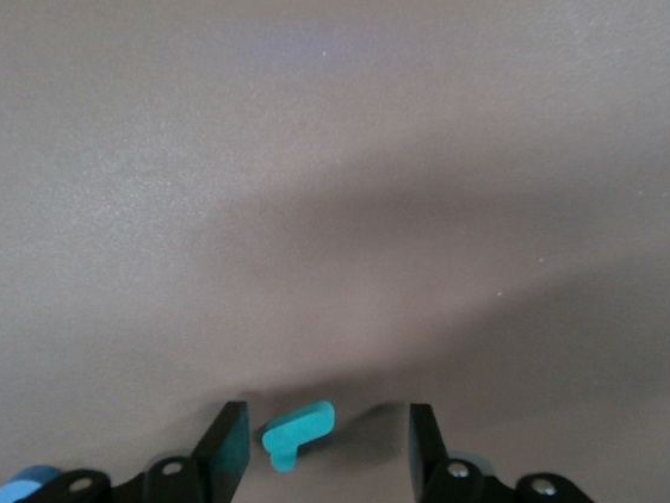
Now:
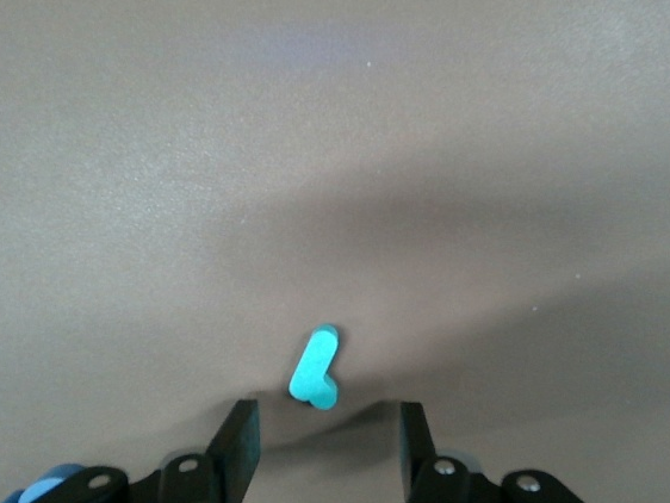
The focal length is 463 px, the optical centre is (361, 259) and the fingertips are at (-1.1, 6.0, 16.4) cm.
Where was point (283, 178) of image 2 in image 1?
[274, 174]
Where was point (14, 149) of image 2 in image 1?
out of view
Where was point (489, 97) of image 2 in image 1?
[477, 90]
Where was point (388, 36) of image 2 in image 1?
[375, 31]
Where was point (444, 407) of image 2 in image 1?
[440, 402]
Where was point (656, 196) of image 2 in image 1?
[642, 184]
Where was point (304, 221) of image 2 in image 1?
[294, 215]
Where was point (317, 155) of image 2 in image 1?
[308, 150]
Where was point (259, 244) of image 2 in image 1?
[247, 240]
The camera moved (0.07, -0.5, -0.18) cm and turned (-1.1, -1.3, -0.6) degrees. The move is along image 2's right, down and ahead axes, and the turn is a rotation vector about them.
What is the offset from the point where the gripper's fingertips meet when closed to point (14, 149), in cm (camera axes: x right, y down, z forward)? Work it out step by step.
In image 1: out of view, so can't triangulate
Depth ≈ 14.8 cm
Right of the camera = (x − centre x) × depth / focal length = (14 − 361) × 14.8 / 463 = -11.1 cm
Down from the camera = (y − centre y) × depth / focal length = (149 − 259) × 14.8 / 463 = -3.5 cm
From the fingertips = (right, down, depth) − fingertips = (-11.1, -3.5, 14.8) − (-1.1, 6.0, 16.4) = (-10.0, -9.5, -1.6) cm
Would closing now pinch that exact spot? no
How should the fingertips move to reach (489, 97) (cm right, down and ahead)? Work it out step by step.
In image 1: (477, 90)
Lens distortion: small
With the camera's turn undone = (477, 90) rotated by (1.1, 1.3, 0.6) degrees = (491, 80)
Disparity in y = 80 − 97 = -17 px
Pixels from centre = 80 − 259 = -179 px
Depth = (focal length × move down − pixels from centre × move ahead) / disparity = (463 × (-0.5) − (-179) × (-0.18)) / (-17) = (-231.5 − 32.22) / (-17) = -263.72 / (-17) = 15.5 cm
Right of the camera = (x − centre x) × depth / focal length = (489 − 361) × 15.5 / 463 = 4.3 cm
Down from the camera = (y − centre y) × depth / focal length = (97 − 259) × 15.5 / 463 = -5.4 cm
From the fingertips = (right, down, depth) − fingertips = (4.3, -5.4, 15.5) − (-1.1, 6.0, 16.4) = (5.4, -11.4, -0.9) cm
Would closing now pinch that exact spot? no
